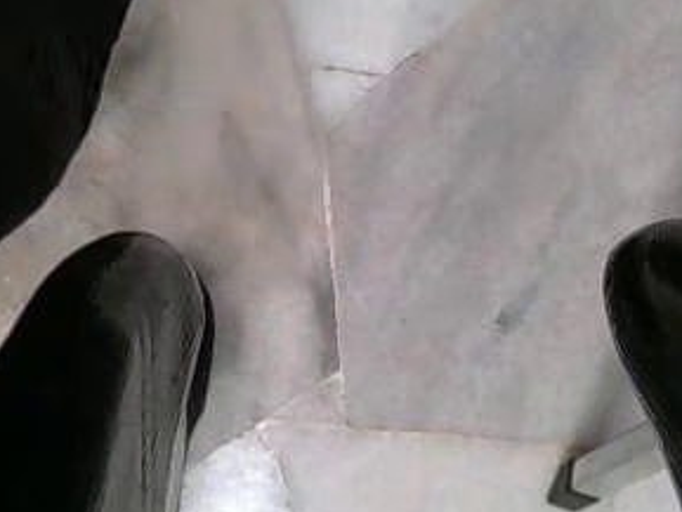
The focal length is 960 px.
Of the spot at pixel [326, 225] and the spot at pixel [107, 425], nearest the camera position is the spot at pixel [107, 425].
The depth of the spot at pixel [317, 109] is 24 inches.
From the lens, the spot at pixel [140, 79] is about 24 inches away.
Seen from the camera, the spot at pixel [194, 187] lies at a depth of 24 inches.
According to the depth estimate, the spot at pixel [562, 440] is 26 inches from the camera.
